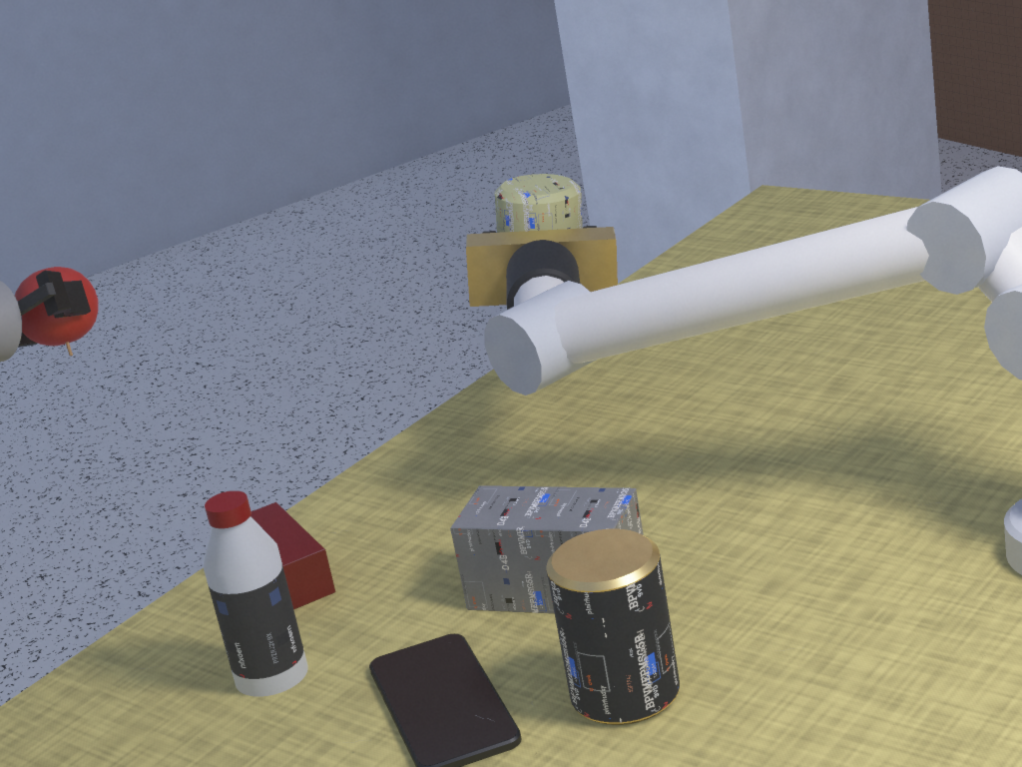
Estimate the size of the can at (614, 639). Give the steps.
Actual span ≈ 12.6 cm
Edge pixels: (598, 531), (628, 723)
Apparent span = √((628 − 598)² + (723 − 531)²) = 194 px
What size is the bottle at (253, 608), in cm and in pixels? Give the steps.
Actual span ≈ 15.0 cm
Edge pixels: (223, 493), (276, 693)
Apparent span = √((276 − 223)² + (693 − 493)²) = 207 px
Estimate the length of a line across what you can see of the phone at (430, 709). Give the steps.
Actual span ≈ 7.2 cm
Edge pixels: (396, 726), (489, 681)
Apparent span = √((489 − 396)² + (726 − 681)²) = 103 px
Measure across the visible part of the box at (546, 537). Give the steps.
Actual span ≈ 9.2 cm
Edge pixels: (545, 612), (547, 487)
Apparent span = √((547 − 545)² + (612 − 487)²) = 125 px
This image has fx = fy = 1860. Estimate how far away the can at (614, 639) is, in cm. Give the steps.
Distance = focal length × actual span ÷ apparent span = 1860 × 12.6 ÷ 194 = 120.8 cm
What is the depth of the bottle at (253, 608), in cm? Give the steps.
Distance = focal length × actual span ÷ apparent span = 1860 × 15.0 ÷ 207 = 134.8 cm
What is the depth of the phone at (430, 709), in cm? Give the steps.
Distance = focal length × actual span ÷ apparent span = 1860 × 7.2 ÷ 103 = 130.0 cm
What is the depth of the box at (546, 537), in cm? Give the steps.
Distance = focal length × actual span ÷ apparent span = 1860 × 9.2 ÷ 125 = 136.9 cm
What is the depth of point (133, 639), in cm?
142.4
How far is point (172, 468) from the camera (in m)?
3.530
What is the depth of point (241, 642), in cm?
130.5
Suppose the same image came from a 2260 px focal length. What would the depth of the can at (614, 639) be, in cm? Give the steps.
Distance = focal length × actual span ÷ apparent span = 2260 × 12.6 ÷ 194 = 146.8 cm
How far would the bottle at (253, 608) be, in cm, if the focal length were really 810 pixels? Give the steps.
Distance = focal length × actual span ÷ apparent span = 810 × 15.0 ÷ 207 = 58.7 cm
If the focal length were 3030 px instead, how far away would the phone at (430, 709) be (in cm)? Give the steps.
Distance = focal length × actual span ÷ apparent span = 3030 × 7.2 ÷ 103 = 211.8 cm
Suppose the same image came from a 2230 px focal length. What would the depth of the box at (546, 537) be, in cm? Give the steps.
Distance = focal length × actual span ÷ apparent span = 2230 × 9.2 ÷ 125 = 164.1 cm
